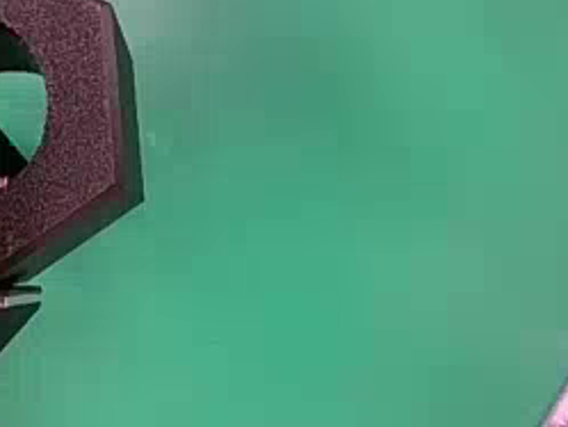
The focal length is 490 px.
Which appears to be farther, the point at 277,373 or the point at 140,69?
the point at 277,373

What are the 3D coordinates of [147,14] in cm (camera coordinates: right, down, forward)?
(-7.4, -10.6, 26.3)

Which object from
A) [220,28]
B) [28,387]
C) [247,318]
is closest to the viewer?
[28,387]

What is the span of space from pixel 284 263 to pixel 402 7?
0.191 metres

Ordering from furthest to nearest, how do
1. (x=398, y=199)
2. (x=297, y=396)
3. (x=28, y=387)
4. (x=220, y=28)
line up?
(x=398, y=199), (x=297, y=396), (x=220, y=28), (x=28, y=387)

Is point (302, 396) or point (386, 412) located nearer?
point (302, 396)

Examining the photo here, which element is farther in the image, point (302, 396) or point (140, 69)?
point (302, 396)

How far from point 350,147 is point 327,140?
1.9 cm

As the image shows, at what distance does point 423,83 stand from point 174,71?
185 mm

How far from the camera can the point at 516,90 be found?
0.418m

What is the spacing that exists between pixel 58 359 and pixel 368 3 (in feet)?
0.956

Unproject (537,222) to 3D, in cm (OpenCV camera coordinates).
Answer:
(22.2, 0.9, 45.5)

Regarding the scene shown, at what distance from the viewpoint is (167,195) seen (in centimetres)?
28.0

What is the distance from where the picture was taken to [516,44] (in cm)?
41.1

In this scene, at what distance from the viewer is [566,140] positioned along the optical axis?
46.0 centimetres

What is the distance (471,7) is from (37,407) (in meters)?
0.395

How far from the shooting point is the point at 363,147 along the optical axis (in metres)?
0.347

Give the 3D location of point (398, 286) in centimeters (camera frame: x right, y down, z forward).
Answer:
(8.5, 5.6, 37.9)

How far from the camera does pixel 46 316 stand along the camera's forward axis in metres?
0.253

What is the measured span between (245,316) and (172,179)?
0.330ft

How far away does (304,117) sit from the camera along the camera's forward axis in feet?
1.051

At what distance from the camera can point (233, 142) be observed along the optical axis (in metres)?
0.297

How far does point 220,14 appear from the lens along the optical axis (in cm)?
28.4
